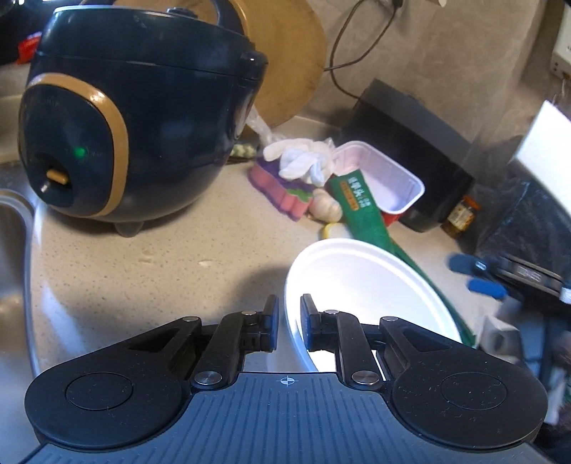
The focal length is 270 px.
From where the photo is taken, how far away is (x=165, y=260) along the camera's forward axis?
8.63 inches

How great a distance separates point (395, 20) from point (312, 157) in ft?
1.98

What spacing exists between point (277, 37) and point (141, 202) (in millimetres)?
353

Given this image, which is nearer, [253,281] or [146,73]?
[146,73]

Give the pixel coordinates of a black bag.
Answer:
[527, 214]

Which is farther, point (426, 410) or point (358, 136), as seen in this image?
point (358, 136)

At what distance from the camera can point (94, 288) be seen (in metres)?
0.17

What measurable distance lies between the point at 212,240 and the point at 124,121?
15.8 centimetres

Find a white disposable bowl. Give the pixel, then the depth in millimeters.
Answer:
(364,285), 211 millimeters

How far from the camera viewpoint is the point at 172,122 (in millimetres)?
149

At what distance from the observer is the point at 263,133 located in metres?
0.39

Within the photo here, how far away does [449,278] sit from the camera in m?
0.43

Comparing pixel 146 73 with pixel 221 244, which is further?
pixel 221 244

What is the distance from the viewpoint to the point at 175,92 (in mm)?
136

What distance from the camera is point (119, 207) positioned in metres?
0.17

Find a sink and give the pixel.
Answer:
[11, 250]

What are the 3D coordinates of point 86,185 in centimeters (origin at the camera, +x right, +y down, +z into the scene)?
(-13.1, -3.4, 13.7)

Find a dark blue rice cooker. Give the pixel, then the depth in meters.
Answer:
[135,117], 0.129 meters

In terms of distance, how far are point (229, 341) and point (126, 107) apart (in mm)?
138

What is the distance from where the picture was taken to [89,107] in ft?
0.35

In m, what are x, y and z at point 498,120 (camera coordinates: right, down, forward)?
(0.664, -0.365, 0.574)
